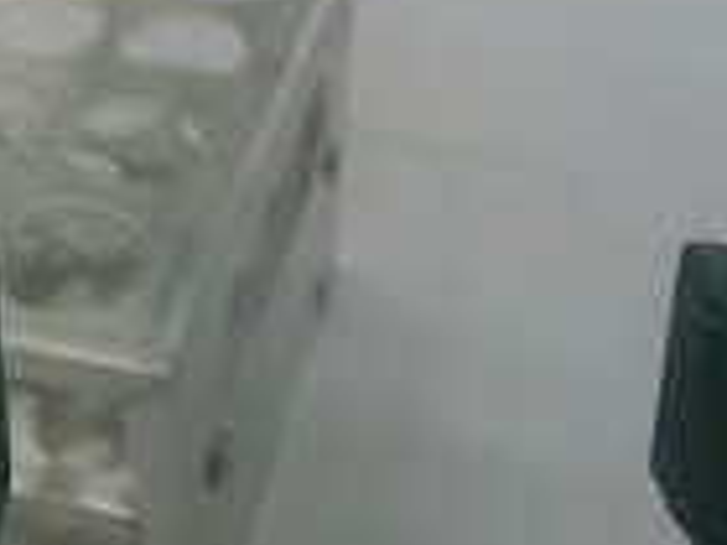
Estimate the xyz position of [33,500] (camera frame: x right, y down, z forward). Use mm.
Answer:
(-45, 31, 149)

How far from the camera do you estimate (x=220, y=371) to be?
0.493ft

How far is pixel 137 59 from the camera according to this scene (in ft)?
0.545

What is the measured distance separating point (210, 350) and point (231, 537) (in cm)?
4.9

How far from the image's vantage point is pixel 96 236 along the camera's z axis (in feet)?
0.454

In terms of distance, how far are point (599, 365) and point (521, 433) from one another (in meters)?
0.025

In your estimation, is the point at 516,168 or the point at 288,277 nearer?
the point at 288,277

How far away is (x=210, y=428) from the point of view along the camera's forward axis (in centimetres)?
15.2

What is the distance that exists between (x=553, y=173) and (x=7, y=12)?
5.55 inches

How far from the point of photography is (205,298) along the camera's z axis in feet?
0.443

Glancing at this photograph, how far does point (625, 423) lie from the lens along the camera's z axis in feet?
0.718

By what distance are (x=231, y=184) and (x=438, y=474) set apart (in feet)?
0.268

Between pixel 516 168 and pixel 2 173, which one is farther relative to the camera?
pixel 516 168

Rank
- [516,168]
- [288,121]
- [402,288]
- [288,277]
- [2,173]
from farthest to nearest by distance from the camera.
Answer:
[516,168], [402,288], [288,277], [288,121], [2,173]

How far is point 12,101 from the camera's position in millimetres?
157

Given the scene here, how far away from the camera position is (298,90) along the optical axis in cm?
17.1

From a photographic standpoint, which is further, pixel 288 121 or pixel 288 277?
pixel 288 277

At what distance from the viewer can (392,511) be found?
20.0 cm

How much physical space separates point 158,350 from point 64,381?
0.46 inches

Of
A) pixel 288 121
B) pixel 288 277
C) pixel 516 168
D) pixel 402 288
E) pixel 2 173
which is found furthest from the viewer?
pixel 516 168

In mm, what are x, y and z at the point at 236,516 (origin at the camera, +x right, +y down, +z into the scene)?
(-21, 39, 180)

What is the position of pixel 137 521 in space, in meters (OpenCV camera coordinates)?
(-0.030, 0.033, 0.145)

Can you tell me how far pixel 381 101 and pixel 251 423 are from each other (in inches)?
5.14
